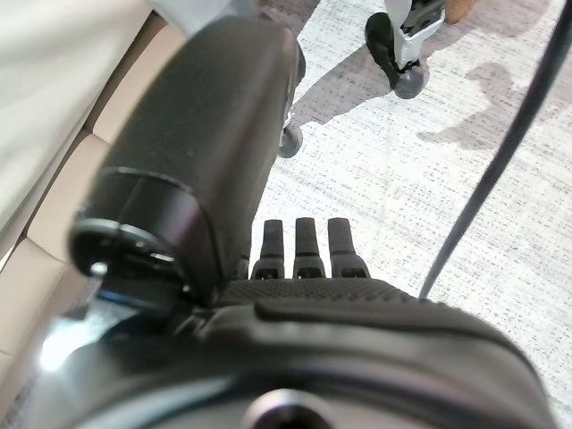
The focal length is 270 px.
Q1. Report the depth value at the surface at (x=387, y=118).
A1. 656 mm

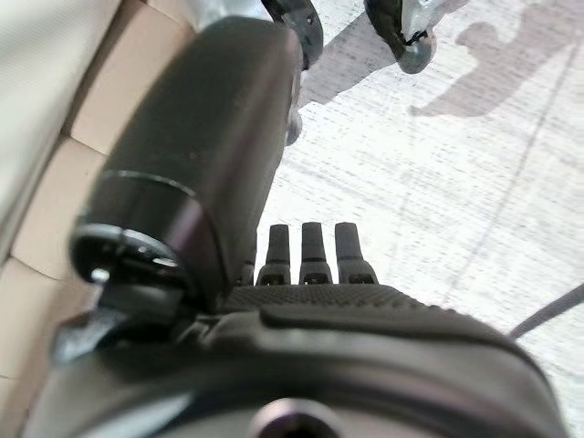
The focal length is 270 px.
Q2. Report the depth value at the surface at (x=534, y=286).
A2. 635 mm

